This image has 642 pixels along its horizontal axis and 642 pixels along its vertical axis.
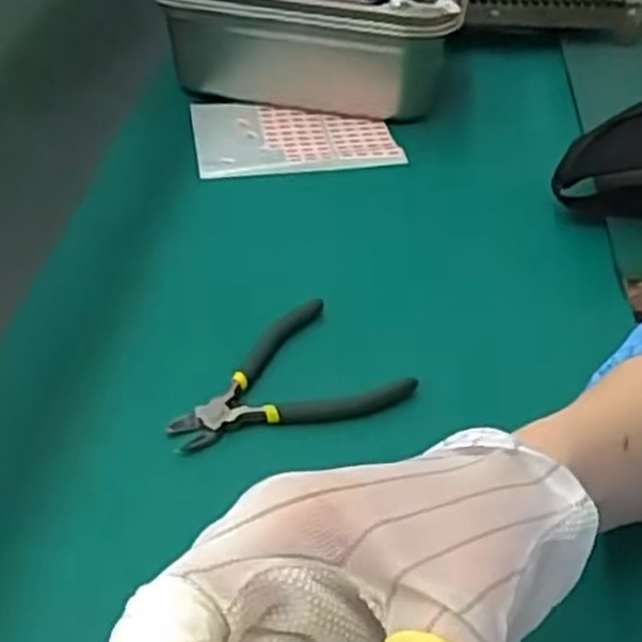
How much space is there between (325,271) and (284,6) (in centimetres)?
19.8

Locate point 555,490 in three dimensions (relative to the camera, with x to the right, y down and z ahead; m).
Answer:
(0.062, 0.044, 0.207)

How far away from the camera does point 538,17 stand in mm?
807

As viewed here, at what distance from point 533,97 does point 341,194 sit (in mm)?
227

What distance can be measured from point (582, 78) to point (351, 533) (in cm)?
69.8

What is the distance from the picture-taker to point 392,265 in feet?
2.106

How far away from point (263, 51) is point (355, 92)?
0.254 ft

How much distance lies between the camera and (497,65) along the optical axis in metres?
0.768

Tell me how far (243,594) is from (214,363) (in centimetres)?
44.2

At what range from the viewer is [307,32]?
656 millimetres

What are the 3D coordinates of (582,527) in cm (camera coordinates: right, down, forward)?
(6.9, 5.4, 20.4)

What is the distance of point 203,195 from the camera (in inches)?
24.49

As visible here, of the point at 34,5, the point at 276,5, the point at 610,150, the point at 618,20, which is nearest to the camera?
the point at 610,150

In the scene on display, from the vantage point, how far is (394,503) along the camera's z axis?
0.603 ft

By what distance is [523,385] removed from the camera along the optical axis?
674 millimetres

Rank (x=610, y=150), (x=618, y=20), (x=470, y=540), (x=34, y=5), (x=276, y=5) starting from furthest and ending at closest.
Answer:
(x=34, y=5), (x=618, y=20), (x=276, y=5), (x=610, y=150), (x=470, y=540)

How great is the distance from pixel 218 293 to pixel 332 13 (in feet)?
0.740

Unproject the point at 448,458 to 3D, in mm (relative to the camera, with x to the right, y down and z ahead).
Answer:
(34, 37, 215)

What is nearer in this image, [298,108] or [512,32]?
[298,108]

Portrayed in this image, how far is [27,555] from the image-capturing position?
1.753ft

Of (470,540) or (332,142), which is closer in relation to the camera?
(470,540)

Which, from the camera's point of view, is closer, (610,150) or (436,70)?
(610,150)

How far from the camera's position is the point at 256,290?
24.46 inches
